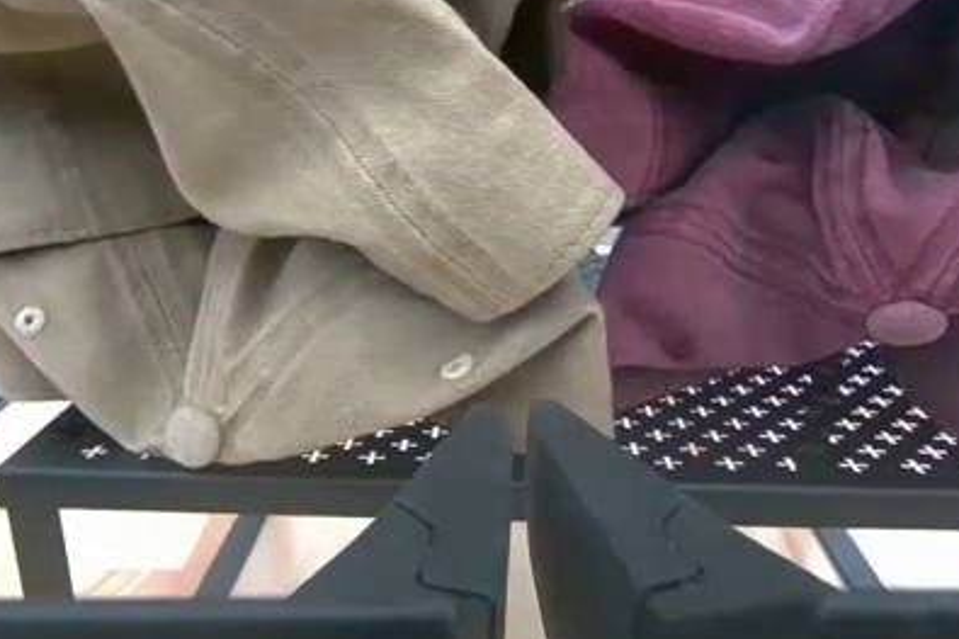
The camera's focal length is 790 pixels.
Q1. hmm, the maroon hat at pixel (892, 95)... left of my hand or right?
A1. Right

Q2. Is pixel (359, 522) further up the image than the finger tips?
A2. No

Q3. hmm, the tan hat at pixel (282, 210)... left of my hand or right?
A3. Left

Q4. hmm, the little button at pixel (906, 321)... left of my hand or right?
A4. Right

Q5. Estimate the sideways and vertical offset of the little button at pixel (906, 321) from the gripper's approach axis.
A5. 12.3 cm to the right / 3.2 cm down

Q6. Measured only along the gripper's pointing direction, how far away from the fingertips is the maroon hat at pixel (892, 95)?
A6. Approx. 17.9 cm

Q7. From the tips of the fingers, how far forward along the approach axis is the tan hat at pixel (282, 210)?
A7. Approx. 9.1 cm

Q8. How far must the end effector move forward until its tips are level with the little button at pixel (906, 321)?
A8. Approx. 11.7 cm

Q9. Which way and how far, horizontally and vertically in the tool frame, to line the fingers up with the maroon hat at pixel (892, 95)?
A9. 14.0 cm to the right / 2.6 cm up

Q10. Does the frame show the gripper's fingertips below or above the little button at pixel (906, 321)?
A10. Below

